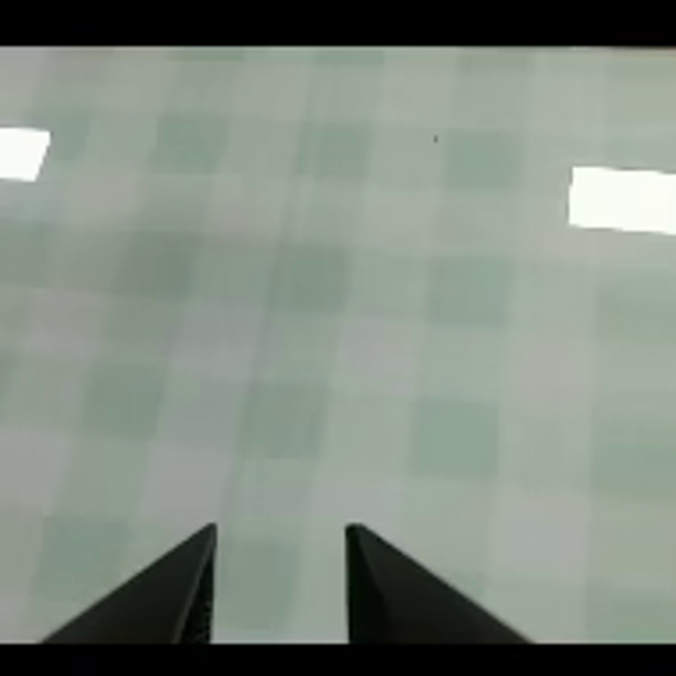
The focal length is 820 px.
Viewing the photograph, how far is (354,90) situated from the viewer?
0.47 m

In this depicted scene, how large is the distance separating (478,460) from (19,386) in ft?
0.74

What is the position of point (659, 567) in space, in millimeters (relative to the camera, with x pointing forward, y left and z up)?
(346, -134, -96)

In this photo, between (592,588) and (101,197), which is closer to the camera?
(592,588)

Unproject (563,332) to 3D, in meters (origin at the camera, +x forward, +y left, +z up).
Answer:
(0.398, -0.107, 0.002)

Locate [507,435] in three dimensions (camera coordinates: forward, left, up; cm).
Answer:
(37.5, -7.6, -4.5)

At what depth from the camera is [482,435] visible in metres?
0.38

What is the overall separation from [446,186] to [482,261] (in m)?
0.05

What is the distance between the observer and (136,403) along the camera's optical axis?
0.39 m

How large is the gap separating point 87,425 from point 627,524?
24.9 centimetres

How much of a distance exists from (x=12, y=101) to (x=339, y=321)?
244mm

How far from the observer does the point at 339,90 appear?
18.45 inches

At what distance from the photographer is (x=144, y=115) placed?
0.47 m

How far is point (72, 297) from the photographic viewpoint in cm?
41.7

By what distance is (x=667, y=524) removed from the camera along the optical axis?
35.5cm

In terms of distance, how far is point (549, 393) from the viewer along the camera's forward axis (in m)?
0.38

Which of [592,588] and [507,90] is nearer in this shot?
[592,588]

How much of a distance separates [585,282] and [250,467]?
18.5 centimetres

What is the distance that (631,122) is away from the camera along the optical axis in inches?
17.61

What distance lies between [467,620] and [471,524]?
0.22 meters

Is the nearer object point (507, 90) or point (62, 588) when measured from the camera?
point (62, 588)
